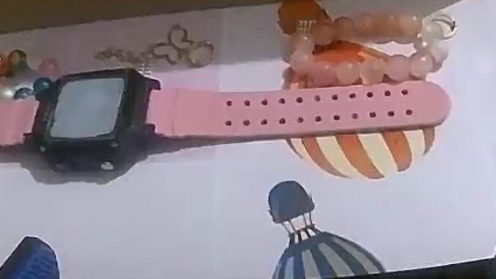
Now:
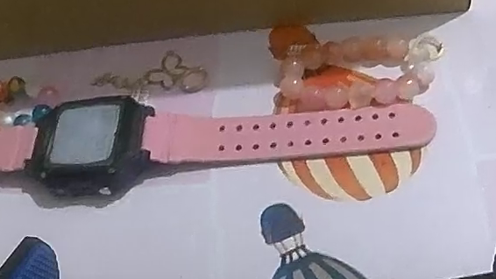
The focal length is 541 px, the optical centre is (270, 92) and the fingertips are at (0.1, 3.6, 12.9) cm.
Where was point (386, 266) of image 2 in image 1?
[397, 246]
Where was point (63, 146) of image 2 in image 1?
[64, 119]
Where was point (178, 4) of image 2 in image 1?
out of view
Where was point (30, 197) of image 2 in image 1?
[29, 172]
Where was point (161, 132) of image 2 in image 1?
[166, 106]
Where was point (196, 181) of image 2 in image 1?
[202, 156]
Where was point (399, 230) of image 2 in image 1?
[411, 209]
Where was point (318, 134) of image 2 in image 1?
[329, 110]
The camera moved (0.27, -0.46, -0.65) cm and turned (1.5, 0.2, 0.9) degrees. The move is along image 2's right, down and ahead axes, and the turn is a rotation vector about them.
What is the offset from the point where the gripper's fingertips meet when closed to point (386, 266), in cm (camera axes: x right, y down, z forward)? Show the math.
Match in image 1: (397, 246)
Lens distortion: noticeable, but triangulation still works here
With the camera's turn undone = (397, 246) rotated by (-1.5, -0.2, -0.9) degrees = (399, 259)
Shift in x = 399 - 386 = 13 px
Pixels from centre = 399 - 270 = 129 px
Depth = (focal length * move right - pixels from centre * move ahead) / shift = (541 * 0.27 - 129 * (-0.65)) / 13 = (146.07 - (-83.85)) / 13 = 229.92 / 13 = 17.7 cm
Right of the camera ≈ 4.0 cm
Down from the camera ≈ 6.0 cm
Offset = (right, down, depth) - fingertips = (4.0, 6.0, 17.7) - (0.1, 3.6, 12.9) = (3.9, 2.4, 4.8) cm
If I closed now, would that point be between the fingertips? no
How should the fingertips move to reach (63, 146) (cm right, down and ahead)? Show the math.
Match in image 1: (64, 119)
Lens distortion: too large to triangulate
Depth ≈ 20.3 cm
Right of the camera ≈ -8.2 cm
Down from the camera ≈ 2.1 cm
Offset = (right, down, depth) - fingertips = (-8.2, 2.1, 20.3) - (0.1, 3.6, 12.9) = (-8.3, -1.5, 7.4) cm
If I closed now, would that point be between the fingertips? no
